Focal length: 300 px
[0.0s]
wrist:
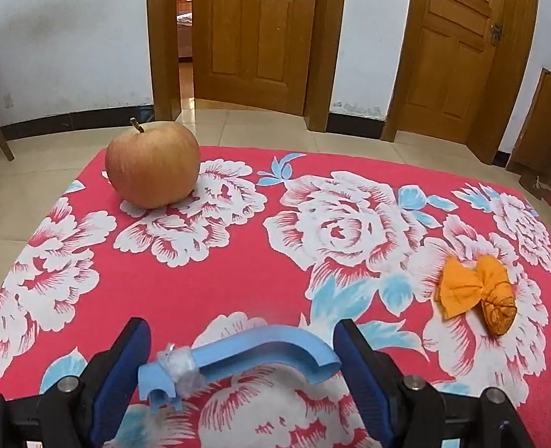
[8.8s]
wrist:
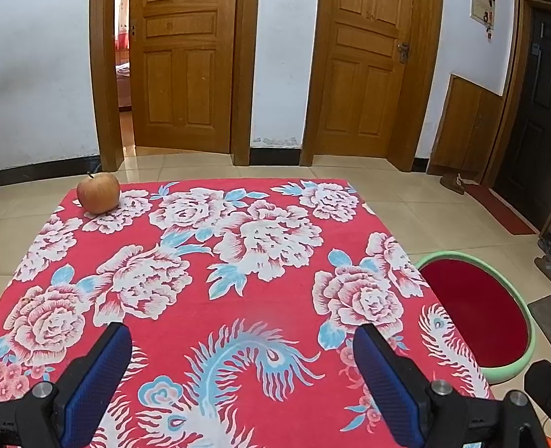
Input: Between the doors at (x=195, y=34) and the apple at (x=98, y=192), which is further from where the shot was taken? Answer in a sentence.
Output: Between the apple at (x=98, y=192) and the doors at (x=195, y=34), the one lying at greater depth is the doors.
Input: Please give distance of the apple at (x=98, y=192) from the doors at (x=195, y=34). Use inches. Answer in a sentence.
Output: The distance separating the apple at (x=98, y=192) and the doors at (x=195, y=34) is roughly 70.1in.
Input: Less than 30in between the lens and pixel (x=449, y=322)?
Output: Yes.
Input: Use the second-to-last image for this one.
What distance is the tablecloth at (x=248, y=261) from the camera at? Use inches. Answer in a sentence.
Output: Relative to the camera, the tablecloth at (x=248, y=261) sits at a depth of 7.4in.
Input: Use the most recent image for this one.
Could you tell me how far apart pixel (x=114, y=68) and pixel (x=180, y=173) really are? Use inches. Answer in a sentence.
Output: As the crow flies, pixel (x=114, y=68) to pixel (x=180, y=173) is 33.4in.
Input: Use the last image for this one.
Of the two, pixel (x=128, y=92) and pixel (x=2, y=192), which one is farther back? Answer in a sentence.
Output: Of pixel (x=128, y=92) and pixel (x=2, y=192), the more remote from the camera is pixel (x=128, y=92).
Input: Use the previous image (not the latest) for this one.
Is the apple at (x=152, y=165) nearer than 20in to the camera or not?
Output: Yes.
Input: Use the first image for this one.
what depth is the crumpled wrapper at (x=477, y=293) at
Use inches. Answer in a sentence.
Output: The range from the camera to the crumpled wrapper at (x=477, y=293) is 6.5in.
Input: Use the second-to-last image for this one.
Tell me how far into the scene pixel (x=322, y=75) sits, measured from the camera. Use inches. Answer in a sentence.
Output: Along the camera's viewing axis, pixel (x=322, y=75) is 58.3in out.
